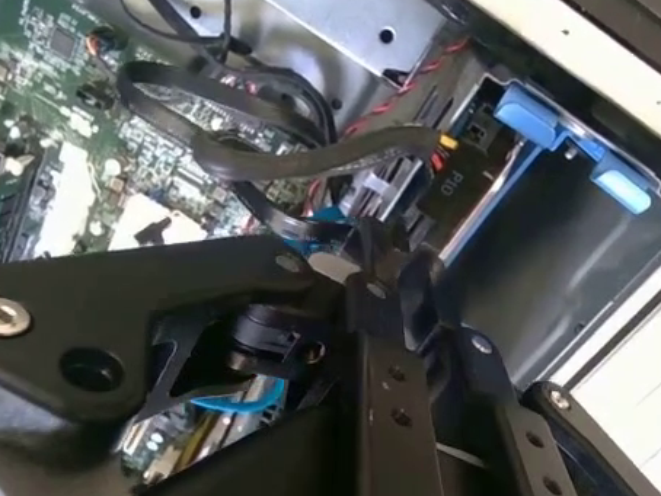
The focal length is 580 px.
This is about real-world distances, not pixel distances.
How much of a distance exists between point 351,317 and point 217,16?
235mm

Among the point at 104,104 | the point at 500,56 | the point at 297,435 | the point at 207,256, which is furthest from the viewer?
the point at 104,104

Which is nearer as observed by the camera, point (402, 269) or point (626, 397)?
point (402, 269)

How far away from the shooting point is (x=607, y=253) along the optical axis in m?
0.18

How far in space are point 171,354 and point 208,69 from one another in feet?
0.78

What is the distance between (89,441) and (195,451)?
34.3 cm

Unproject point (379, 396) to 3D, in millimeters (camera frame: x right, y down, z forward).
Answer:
(7, 22, 85)

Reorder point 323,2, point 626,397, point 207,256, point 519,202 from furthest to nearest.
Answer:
point 626,397 → point 519,202 → point 323,2 → point 207,256

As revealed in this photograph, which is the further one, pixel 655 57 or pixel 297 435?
pixel 655 57

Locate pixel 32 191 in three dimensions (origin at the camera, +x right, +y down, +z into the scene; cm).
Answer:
(-16.8, -3.2, 34.1)

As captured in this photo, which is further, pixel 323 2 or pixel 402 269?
pixel 323 2

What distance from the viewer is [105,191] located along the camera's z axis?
0.33 metres

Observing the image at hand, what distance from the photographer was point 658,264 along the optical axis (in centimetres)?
14.9

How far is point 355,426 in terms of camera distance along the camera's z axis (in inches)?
3.10

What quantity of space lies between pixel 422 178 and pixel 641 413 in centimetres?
28.4

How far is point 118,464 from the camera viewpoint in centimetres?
7.3

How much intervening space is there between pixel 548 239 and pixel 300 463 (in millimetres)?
183

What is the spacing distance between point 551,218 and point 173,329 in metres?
0.19

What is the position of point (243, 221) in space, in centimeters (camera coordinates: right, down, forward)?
(-4.7, -1.4, 32.6)

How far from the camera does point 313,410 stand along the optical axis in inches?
3.45

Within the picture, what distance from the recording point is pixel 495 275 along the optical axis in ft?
0.86

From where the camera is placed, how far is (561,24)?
0.417 ft

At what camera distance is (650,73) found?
5.03 inches
